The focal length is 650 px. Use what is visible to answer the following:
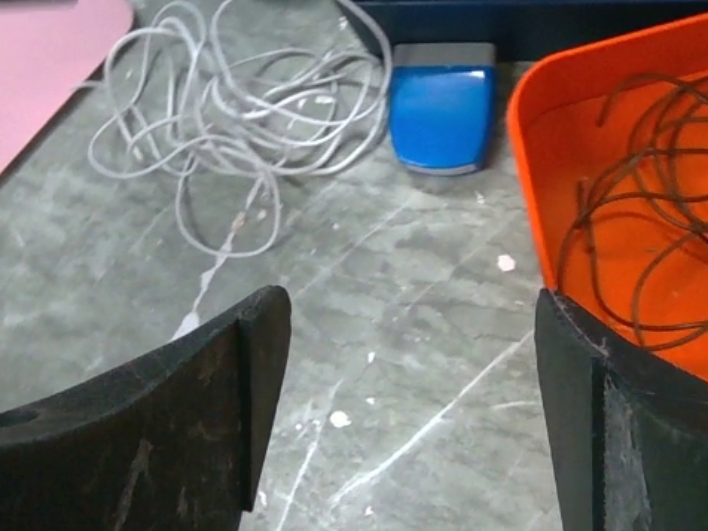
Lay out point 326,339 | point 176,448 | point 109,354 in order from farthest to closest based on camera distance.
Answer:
point 109,354 → point 326,339 → point 176,448

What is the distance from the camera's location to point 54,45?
13.52 inches

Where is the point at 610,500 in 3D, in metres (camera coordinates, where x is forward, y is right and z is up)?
(0.084, 0.034, -0.031)

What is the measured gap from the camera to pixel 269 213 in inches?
11.70

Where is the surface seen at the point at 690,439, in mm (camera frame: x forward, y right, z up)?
(59, 32, -17)

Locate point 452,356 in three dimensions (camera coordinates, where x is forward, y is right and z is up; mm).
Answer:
(263, 41, -37)

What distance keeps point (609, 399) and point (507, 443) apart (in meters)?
0.180

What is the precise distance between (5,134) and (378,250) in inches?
8.14

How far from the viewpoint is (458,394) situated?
10.28 inches

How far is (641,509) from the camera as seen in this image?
71 mm

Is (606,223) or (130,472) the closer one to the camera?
(130,472)

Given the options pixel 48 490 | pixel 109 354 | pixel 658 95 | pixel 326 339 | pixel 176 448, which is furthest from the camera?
pixel 109 354

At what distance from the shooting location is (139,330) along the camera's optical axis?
31.1 cm

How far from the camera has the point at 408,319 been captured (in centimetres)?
27.1

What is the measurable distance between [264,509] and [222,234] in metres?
0.120

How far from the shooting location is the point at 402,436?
26.7 cm

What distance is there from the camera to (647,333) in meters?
0.236

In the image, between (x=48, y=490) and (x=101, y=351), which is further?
(x=101, y=351)

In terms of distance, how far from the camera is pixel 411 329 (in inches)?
10.64

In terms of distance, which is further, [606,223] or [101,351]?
[101,351]

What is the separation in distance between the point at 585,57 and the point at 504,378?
0.127 metres

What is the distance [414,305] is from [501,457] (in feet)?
0.228

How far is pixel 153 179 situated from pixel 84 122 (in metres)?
0.052
